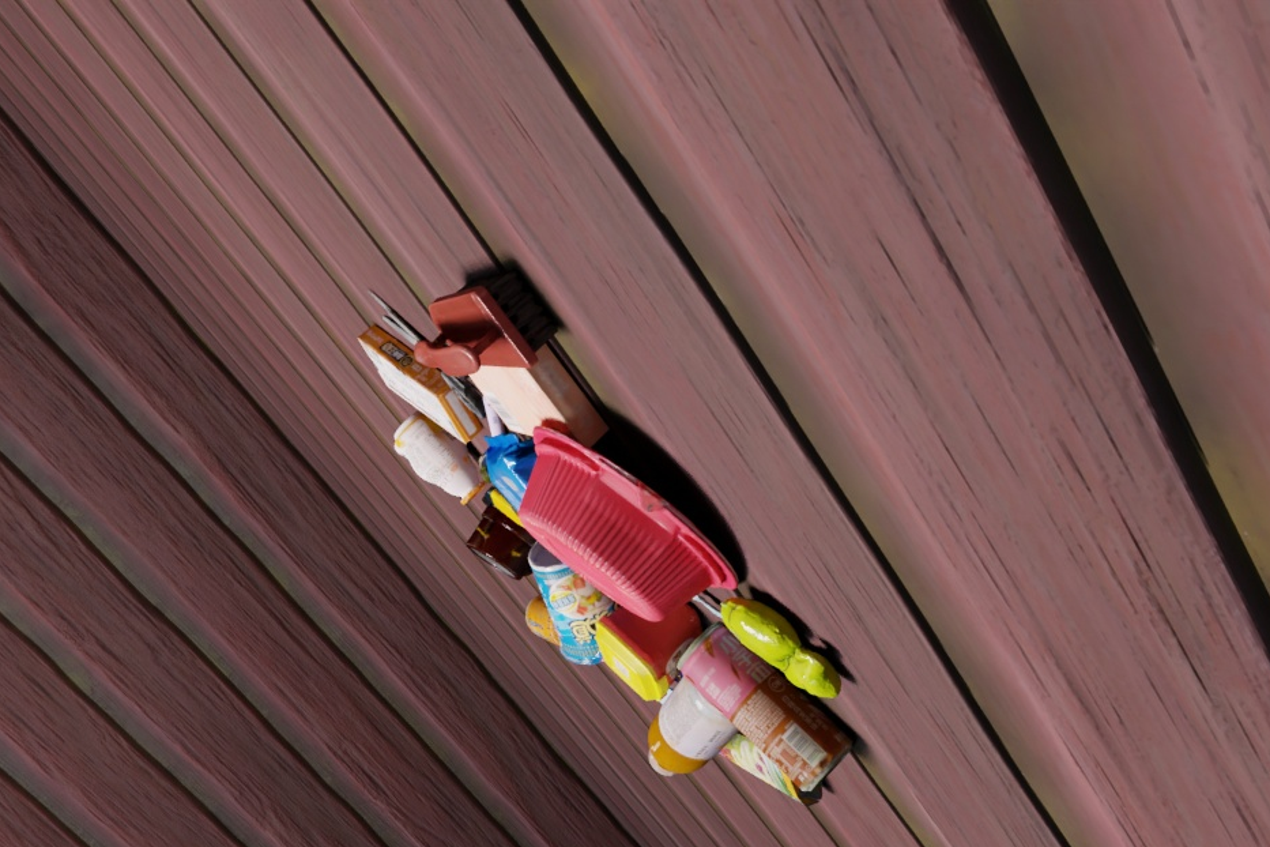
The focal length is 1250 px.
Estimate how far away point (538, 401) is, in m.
0.94
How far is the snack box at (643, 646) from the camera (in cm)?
112.1
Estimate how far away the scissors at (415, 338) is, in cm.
115.7
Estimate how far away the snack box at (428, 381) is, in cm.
125.9
